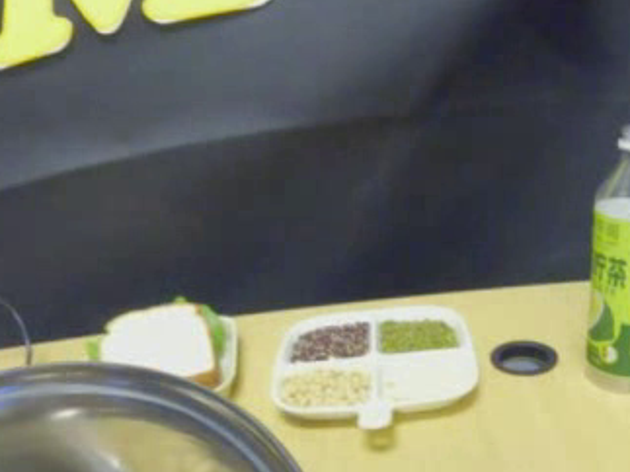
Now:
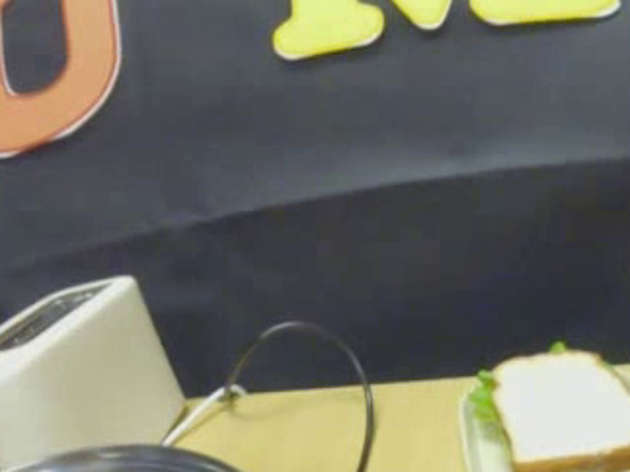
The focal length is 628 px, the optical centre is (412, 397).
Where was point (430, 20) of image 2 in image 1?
[108, 25]
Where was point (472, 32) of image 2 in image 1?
[146, 31]
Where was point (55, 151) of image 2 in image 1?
out of view
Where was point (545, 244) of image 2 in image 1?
[195, 214]
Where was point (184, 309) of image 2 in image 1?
out of view
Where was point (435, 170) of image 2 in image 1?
[103, 156]
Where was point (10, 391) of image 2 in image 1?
out of view
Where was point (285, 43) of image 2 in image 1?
out of view
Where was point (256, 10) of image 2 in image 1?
out of view
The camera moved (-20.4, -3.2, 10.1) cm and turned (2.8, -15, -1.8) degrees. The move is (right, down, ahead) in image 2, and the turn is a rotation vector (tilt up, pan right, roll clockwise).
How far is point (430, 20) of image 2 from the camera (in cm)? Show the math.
Same point in image 1: (108, 25)
Lens distortion: too large to triangulate
Depth by eye ≈ 54.6 cm
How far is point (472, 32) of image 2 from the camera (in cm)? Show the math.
Same point in image 1: (146, 31)
Lens distortion: too large to triangulate
Depth by eye ≈ 54.6 cm
